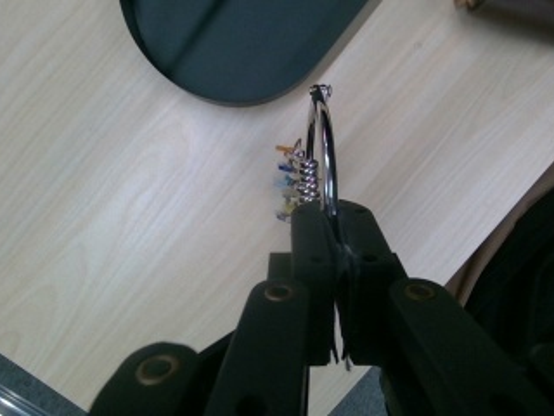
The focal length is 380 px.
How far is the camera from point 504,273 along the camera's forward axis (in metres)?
0.368

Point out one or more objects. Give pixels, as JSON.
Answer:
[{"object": "thin metal key ring", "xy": [324, 137]}]

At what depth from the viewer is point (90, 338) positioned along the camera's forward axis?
312mm

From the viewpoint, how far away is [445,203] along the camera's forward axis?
0.305m

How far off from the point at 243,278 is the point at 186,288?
4.7 cm

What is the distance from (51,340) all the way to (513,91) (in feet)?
1.404

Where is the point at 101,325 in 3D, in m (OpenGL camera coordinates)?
(-0.143, -0.096, -0.310)

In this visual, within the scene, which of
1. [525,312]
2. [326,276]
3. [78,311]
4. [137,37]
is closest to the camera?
[326,276]

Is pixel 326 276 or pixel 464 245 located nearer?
pixel 326 276

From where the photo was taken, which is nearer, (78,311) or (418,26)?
(418,26)

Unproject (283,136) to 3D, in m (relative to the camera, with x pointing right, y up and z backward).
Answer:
(0.005, 0.056, -0.295)

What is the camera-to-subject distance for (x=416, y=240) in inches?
12.15

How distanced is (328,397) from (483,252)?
206mm

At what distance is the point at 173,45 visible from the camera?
0.282 metres

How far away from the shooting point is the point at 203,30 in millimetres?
281

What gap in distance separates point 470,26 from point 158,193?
0.279m

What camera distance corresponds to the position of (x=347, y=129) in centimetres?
29.6

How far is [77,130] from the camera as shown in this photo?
29.0 centimetres
